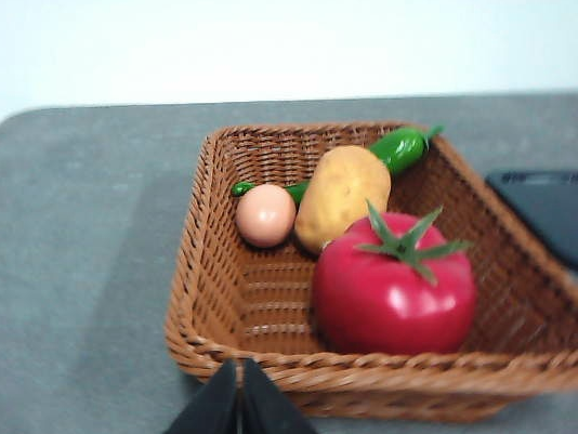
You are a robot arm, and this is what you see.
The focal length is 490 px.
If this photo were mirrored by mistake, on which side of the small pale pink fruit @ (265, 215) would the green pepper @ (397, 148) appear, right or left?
left
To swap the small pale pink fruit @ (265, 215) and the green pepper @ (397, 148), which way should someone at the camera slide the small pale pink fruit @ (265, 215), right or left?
right
